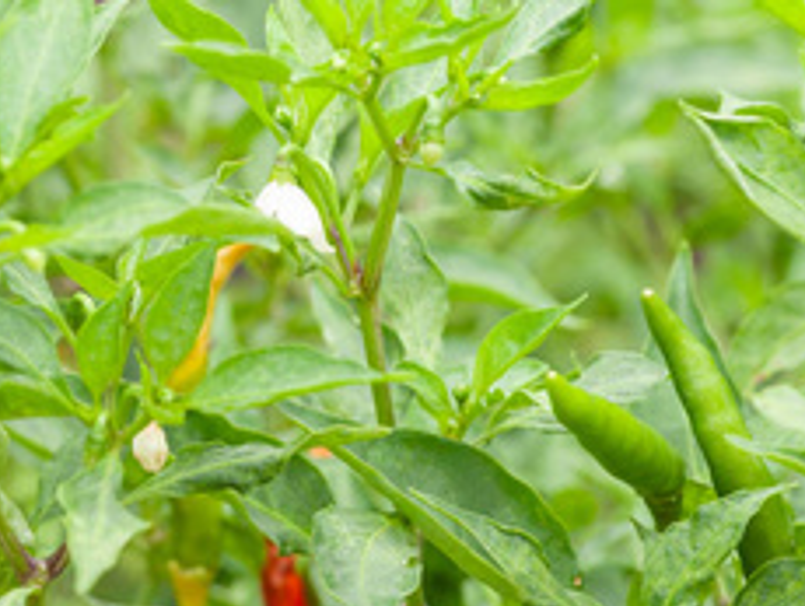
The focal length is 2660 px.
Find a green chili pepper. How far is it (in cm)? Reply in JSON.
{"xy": [719, 432], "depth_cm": 42.6}
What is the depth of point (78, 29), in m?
0.410
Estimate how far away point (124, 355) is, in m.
0.424
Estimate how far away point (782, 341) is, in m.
0.515
